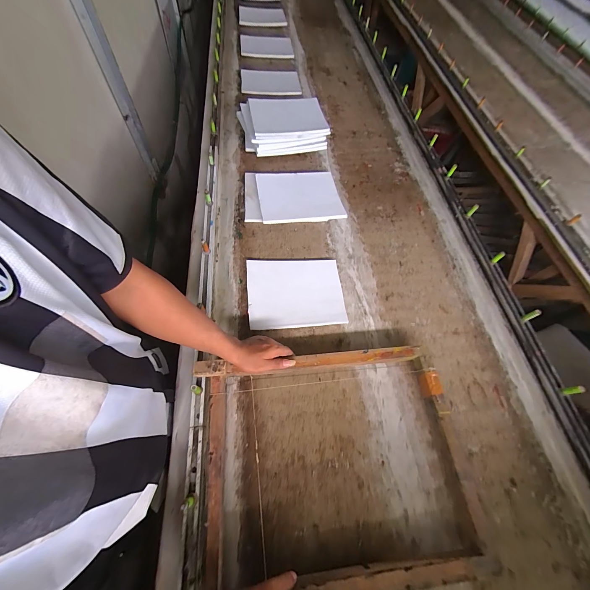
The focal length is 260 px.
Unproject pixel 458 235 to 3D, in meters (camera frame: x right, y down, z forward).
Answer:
(0.535, -0.194, 0.853)

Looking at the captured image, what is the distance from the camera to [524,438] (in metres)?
0.584

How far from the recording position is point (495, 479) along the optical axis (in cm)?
55.1

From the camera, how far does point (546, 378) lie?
629mm

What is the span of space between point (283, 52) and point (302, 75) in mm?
143

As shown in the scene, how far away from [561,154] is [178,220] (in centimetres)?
175.0

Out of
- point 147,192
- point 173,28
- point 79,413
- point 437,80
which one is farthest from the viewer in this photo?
point 173,28

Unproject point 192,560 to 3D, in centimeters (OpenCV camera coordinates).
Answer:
(-17.0, 44.3, 43.4)

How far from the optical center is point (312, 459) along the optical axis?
1.782ft

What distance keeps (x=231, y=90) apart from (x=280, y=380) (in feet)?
3.886

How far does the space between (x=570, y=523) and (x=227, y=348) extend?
767mm

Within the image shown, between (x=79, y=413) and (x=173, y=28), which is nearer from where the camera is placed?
(x=79, y=413)

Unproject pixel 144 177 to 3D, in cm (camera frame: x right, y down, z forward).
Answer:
(-66.8, -52.4, 116.1)

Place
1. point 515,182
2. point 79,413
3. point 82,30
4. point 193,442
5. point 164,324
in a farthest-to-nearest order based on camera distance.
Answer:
point 515,182, point 82,30, point 193,442, point 164,324, point 79,413

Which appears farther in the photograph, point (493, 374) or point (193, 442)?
point (493, 374)

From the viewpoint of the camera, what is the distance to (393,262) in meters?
0.792

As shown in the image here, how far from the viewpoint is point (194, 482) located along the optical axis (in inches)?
19.33

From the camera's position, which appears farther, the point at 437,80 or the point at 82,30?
the point at 437,80

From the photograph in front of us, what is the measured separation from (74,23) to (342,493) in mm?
1425

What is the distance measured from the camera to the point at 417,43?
1.371 metres

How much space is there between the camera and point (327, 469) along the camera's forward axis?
21.25 inches

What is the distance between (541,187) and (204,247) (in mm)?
1163

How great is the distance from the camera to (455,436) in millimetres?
533
